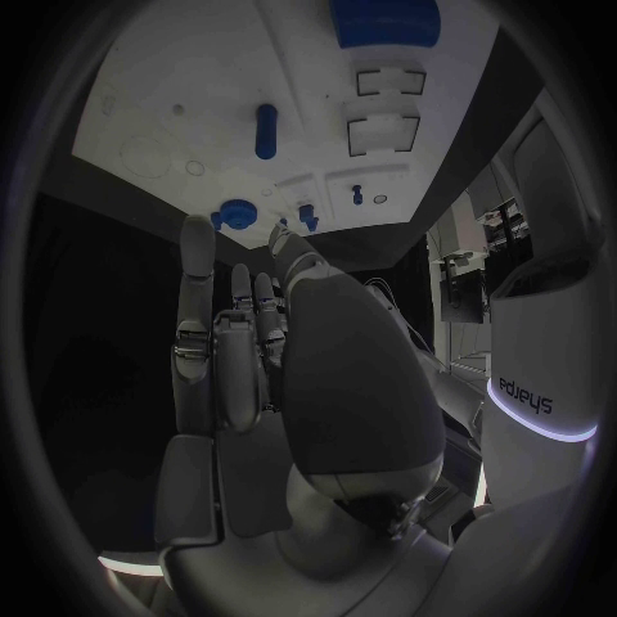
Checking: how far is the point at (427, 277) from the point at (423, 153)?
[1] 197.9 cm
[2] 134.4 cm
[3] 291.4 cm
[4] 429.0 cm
2
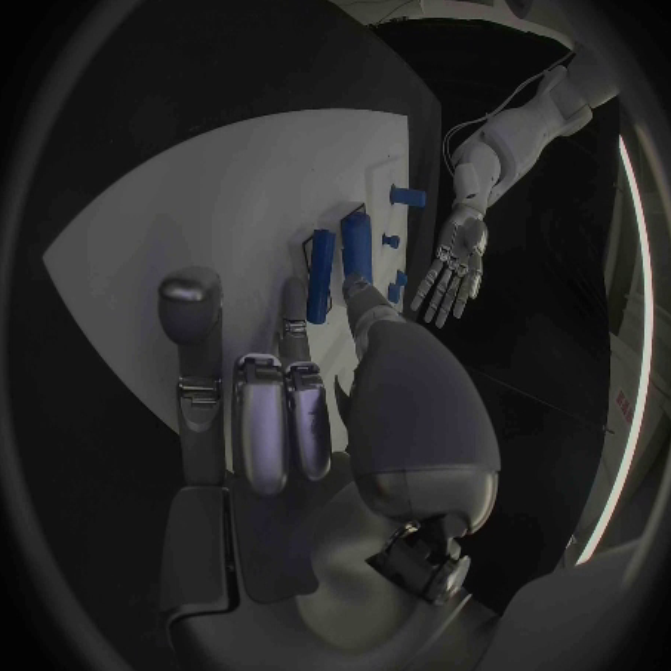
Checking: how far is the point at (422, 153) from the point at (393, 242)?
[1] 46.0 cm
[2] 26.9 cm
2
